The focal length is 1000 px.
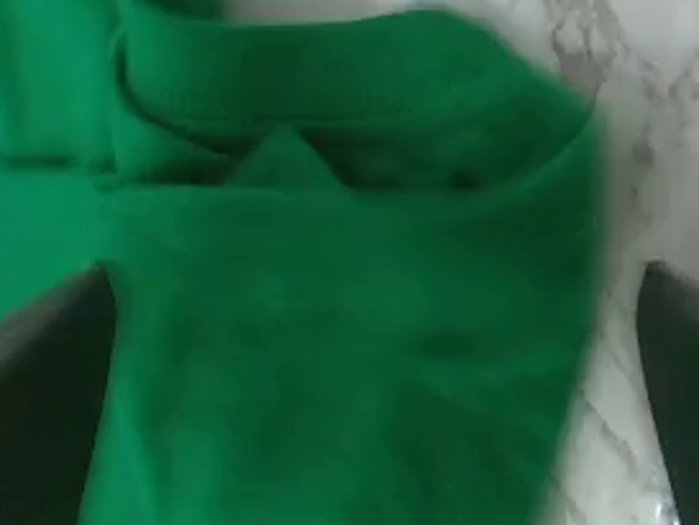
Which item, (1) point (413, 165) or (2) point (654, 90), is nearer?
(2) point (654, 90)

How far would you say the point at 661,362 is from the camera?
142 millimetres

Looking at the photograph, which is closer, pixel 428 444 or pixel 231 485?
pixel 428 444

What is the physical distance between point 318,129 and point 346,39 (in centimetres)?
1.7

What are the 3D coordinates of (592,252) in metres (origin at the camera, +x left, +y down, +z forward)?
(-0.039, -0.002, 0.158)

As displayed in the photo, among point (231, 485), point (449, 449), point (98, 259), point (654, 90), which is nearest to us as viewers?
point (654, 90)

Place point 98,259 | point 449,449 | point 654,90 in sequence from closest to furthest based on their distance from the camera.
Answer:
point 654,90 → point 449,449 → point 98,259

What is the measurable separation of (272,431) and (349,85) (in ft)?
0.21

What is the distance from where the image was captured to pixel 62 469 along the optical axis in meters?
0.13

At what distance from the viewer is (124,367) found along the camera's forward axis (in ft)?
0.67

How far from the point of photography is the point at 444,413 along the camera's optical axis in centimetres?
17.3

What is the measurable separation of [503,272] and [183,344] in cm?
6.7

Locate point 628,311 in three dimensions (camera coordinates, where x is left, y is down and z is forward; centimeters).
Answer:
(-4.4, 0.7, 15.8)

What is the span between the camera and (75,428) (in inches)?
5.30

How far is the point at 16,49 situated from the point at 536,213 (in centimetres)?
14.8

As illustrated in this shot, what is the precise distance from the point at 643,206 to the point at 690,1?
3.2 cm

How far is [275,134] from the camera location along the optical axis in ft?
0.60

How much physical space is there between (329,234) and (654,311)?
0.187ft

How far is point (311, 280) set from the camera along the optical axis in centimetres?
17.9

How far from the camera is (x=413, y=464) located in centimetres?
17.6

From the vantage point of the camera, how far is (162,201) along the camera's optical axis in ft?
0.63

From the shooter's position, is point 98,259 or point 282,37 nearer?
point 282,37

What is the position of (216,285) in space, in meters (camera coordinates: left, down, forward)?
(0.025, 0.004, 0.189)
